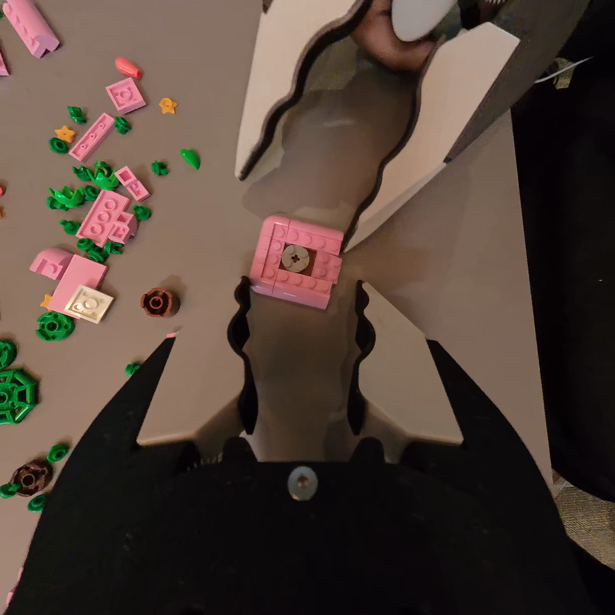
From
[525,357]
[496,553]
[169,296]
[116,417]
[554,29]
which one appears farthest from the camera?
[525,357]

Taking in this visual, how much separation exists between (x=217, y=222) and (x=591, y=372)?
23.9cm

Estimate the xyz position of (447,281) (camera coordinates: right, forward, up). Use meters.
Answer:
(0.089, 0.163, 0.017)

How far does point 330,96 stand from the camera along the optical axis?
0.17 m

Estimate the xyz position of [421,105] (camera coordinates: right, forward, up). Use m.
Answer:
(0.047, 0.106, 0.083)

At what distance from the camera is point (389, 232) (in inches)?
6.40

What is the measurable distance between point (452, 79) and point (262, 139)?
0.08 m

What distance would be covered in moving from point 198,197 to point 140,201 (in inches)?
1.29

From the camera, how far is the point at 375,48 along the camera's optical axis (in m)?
0.14

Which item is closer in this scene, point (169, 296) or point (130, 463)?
point (130, 463)

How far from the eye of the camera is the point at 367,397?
7.1cm

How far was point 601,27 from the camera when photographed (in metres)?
0.17

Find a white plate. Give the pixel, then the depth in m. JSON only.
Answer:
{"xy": [88, 303], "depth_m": 0.140}

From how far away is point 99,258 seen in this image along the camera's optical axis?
0.470 feet

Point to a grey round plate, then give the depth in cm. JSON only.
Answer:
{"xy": [295, 258], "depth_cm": 15.2}

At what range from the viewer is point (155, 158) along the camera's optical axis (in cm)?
15.5

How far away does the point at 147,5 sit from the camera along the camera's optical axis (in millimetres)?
162

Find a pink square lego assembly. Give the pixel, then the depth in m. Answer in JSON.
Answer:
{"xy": [307, 286], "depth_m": 0.148}

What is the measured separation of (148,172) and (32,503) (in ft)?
0.60

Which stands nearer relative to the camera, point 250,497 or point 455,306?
point 250,497
